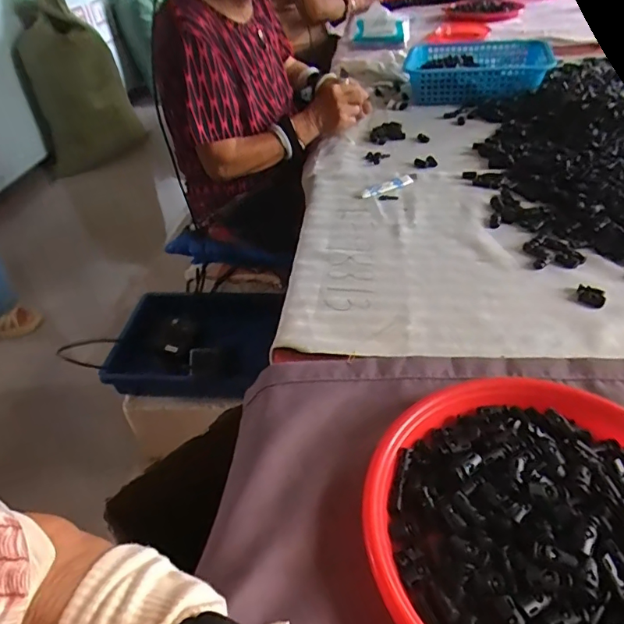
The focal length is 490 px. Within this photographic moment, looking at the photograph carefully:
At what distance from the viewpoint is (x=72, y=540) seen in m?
0.282

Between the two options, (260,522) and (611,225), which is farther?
(611,225)

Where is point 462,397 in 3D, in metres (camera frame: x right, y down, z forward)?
(0.137, 0.078, 0.443)

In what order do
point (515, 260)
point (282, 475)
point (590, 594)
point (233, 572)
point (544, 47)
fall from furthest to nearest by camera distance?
point (544, 47)
point (515, 260)
point (282, 475)
point (233, 572)
point (590, 594)

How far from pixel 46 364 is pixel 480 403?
3.965 feet

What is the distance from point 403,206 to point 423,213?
3.5 centimetres

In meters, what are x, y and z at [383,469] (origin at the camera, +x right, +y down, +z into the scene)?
(0.057, 0.126, 0.392)

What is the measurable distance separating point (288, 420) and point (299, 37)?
167.7cm

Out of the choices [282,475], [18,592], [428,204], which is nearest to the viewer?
[18,592]

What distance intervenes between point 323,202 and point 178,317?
1.386 feet

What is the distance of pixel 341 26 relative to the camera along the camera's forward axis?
1.878m

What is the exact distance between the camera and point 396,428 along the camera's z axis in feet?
1.367

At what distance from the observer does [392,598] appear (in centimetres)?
32.7

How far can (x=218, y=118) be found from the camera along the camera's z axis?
35.21 inches

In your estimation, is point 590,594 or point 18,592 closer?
point 18,592

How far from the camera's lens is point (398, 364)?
499 millimetres

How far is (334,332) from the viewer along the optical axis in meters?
0.554

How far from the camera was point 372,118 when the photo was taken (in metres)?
1.045

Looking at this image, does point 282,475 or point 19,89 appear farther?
point 19,89

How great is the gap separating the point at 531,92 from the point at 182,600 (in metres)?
1.076

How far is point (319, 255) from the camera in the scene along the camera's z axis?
663 millimetres

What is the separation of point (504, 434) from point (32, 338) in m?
1.388

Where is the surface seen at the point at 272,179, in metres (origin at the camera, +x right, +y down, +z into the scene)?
(-0.081, -0.275, 1.006)
